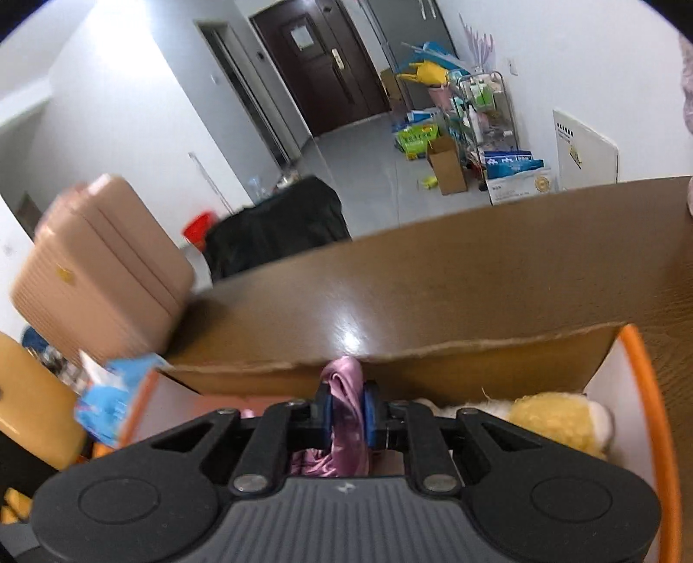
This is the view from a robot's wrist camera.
- camera-to-brown wooden table at (433, 282) distance: 28.1 cm.
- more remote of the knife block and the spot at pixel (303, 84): No knife block in this image.
- pink satin cloth position in the image: (346, 389)
